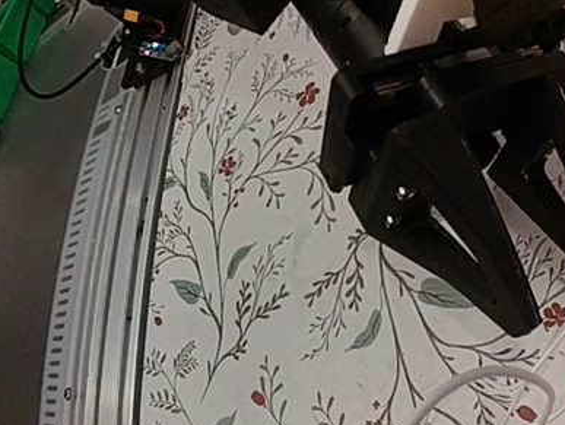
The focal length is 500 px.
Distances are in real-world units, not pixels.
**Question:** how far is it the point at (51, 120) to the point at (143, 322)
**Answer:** 0.363 meters

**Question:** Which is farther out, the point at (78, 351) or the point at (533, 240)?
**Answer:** The point at (78, 351)

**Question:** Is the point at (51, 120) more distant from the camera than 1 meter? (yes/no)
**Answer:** No

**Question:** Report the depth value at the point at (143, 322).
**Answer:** 0.347 meters

